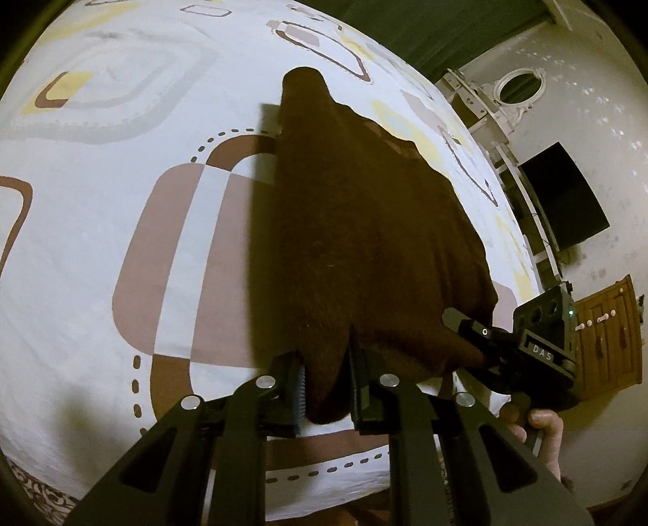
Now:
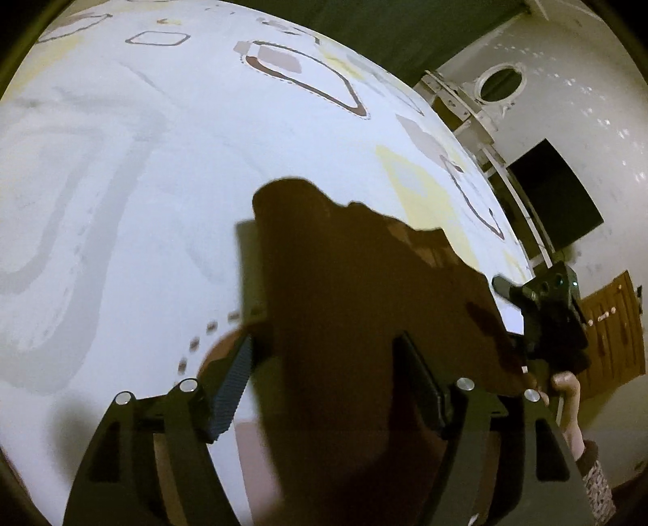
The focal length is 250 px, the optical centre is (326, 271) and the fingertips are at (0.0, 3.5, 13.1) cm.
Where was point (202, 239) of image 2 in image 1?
[238, 101]
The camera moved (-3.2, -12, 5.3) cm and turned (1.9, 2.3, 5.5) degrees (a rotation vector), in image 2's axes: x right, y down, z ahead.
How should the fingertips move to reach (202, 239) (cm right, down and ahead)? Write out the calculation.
In image 1: (238, 101)
Lens distortion: too large to triangulate
Depth by eye ≈ 12.3 cm
Right of the camera ≈ -6.7 cm
Down from the camera ≈ -1.8 cm
Offset = (right, down, depth) - fingertips = (-6.7, -1.8, 12.3) - (0.0, 3.5, 13.1) = (-6.7, -5.3, -0.8) cm
Is that point where the fingertips would close? no
